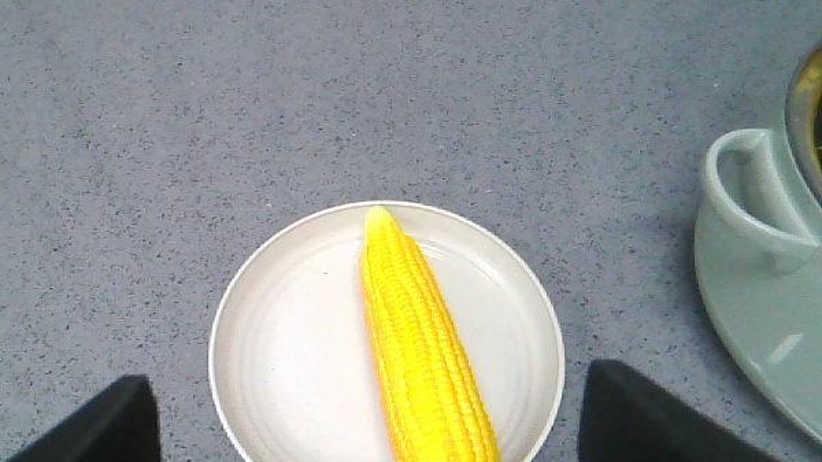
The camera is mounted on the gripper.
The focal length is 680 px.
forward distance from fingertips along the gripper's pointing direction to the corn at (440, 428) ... 163 millimetres
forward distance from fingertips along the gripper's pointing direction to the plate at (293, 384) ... 226 millimetres
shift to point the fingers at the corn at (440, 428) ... right by 37 millimetres and down by 126 millimetres
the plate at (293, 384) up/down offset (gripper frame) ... down by 142 millimetres
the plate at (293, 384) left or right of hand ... left
